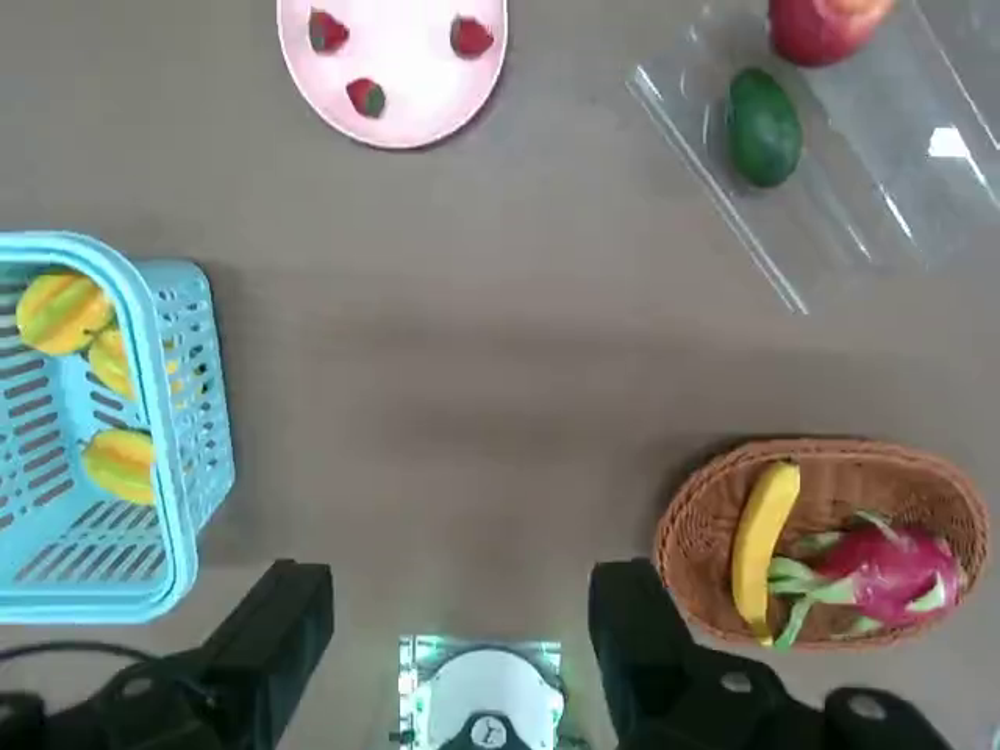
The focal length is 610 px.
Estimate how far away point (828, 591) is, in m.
0.603
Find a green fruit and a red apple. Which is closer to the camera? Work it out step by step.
Green fruit: at (761, 121), depth ≈ 48.2 cm
Red apple: at (814, 32), depth ≈ 39.7 cm
Comparison: 39.7 < 48.2
Closer: red apple
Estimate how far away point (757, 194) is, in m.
0.576
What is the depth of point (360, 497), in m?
0.677
